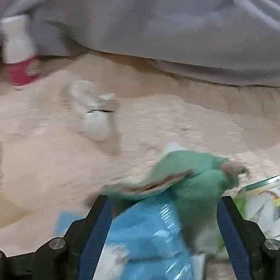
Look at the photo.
**Which is nearer in depth, point (78, 129) or the blue packet near (145, 237)?**
blue packet near (145, 237)

**Which is nearer in depth, point (195, 129) or point (167, 241)?**
point (167, 241)

**Which is nearer in depth, point (25, 56) or point (81, 254)?**
point (81, 254)

**How far away from the viewer does point (38, 22) sit? Report lengths in inches. Roughly is fine. Digits only.**
10

**Estimate, in the real 3D scene, the distance from the blue packet near (145, 237) to point (195, 129). Report lengths in inches. Roughly is fine. Digits only.**
7

**Compute the depth of point (174, 52) in camera coordinates. Report lengths in inches. Roughly is fine. Digits only.**
11

